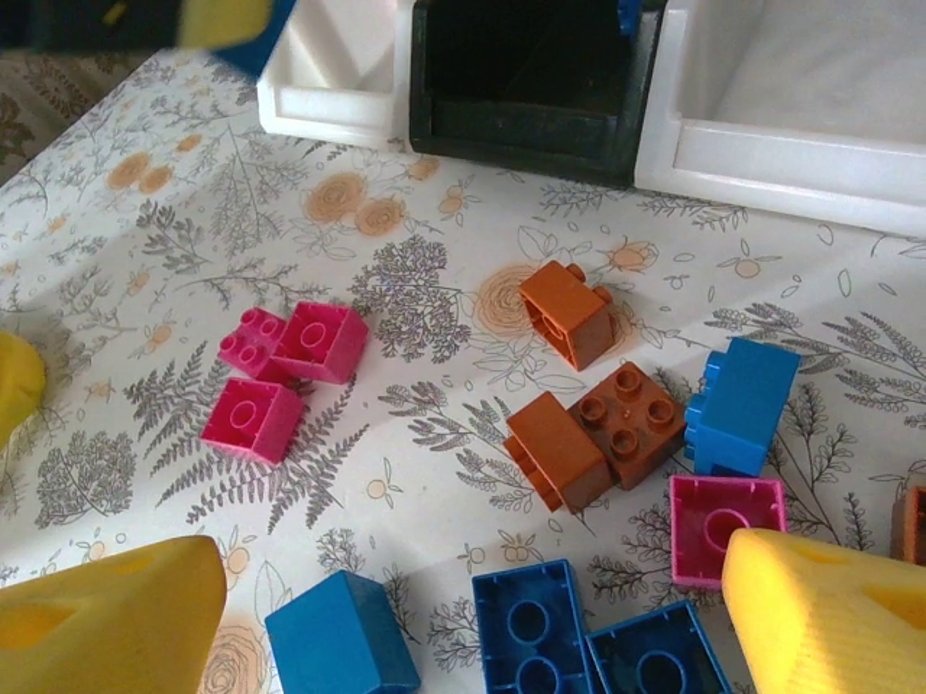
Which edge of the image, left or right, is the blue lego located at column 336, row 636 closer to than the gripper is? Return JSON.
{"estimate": "left"}

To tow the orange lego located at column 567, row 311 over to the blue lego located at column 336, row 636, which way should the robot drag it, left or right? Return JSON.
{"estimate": "left"}

